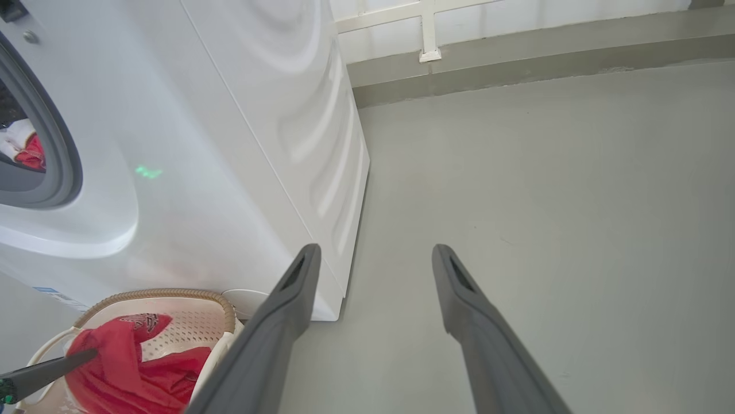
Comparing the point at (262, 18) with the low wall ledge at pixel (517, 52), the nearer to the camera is the point at (262, 18).
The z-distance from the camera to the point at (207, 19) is 220mm.
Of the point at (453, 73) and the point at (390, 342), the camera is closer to the point at (390, 342).
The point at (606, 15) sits 971mm from the camera.
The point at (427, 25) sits 925mm from the camera.
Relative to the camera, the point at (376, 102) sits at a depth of 1004mm.
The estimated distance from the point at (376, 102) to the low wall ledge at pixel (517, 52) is 482mm.
